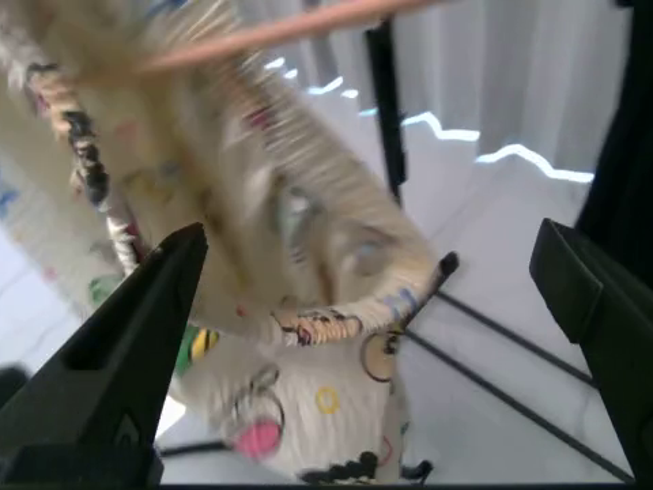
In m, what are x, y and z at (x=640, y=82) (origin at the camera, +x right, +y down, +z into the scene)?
(0.330, -0.171, 0.448)

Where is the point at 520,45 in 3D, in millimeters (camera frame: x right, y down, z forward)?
(532, -547, 1180)

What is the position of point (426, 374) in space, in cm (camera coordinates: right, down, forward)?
(24.1, 31.2, 104.7)

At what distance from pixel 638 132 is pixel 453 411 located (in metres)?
0.732

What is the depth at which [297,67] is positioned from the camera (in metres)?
1.921

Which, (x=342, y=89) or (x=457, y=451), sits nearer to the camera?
(x=457, y=451)

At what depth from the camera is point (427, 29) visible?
135.1cm

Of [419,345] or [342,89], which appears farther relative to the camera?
[342,89]

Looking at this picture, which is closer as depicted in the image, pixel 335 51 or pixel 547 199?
pixel 547 199

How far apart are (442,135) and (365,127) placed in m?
0.308

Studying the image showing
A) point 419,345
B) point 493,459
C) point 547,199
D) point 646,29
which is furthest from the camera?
point 547,199

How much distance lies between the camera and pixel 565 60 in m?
1.117

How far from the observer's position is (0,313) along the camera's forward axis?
4.813 ft

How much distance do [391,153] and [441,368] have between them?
560 millimetres

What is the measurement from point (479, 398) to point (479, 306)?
24.1 cm

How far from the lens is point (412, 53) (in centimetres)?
147.2

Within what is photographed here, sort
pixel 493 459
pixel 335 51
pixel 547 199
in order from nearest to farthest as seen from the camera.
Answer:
pixel 493 459 → pixel 547 199 → pixel 335 51

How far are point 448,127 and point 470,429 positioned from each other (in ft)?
3.409

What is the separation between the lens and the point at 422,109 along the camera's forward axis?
5.326 ft

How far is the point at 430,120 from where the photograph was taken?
161.6cm

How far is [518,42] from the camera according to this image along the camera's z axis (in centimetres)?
117.9

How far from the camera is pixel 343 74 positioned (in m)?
1.816

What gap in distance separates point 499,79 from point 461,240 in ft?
1.594
